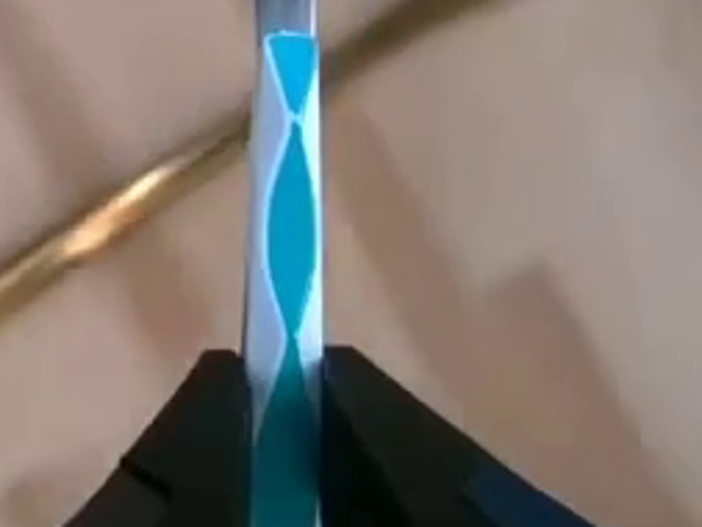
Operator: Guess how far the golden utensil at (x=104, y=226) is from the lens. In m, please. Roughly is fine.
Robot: The camera is separated from the golden utensil at (x=104, y=226) by 0.16 meters.
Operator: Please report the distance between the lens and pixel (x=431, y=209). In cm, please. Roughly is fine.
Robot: The camera sees pixel (x=431, y=209) at a depth of 16 centimeters.
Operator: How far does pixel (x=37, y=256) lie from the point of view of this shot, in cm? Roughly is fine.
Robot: Pixel (x=37, y=256) is at a depth of 16 centimeters.
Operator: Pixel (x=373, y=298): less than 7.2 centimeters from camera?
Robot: No.
